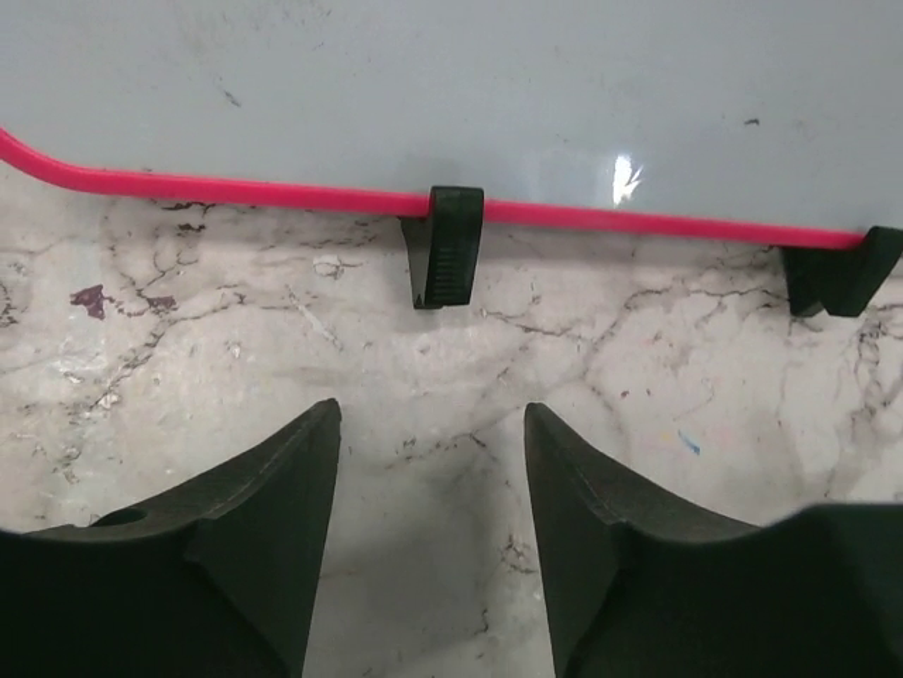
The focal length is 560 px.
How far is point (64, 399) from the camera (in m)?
0.14
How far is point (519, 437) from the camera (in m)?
0.17
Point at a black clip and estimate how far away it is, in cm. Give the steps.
Position in the image: (443, 240)
Opposite edges: (442, 187), (442, 307)
Size in pixels = 307 - 187 = 120 px
Actual size ~ 3.2 cm
Depth = focal length * actual size / size in pixels = 560 * 3.2 / 120 = 14.9 cm
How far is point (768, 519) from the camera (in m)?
0.18
